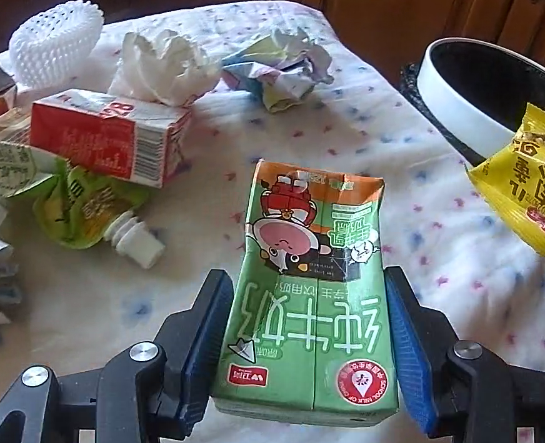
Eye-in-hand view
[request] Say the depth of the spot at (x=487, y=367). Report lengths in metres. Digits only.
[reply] 0.067
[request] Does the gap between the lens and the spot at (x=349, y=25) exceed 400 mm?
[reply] yes
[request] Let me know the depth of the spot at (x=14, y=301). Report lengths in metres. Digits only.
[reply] 0.151
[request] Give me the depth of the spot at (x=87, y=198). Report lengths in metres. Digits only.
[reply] 0.177
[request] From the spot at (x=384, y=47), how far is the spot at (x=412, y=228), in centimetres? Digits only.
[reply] 65.3
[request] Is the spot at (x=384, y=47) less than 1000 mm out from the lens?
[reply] yes
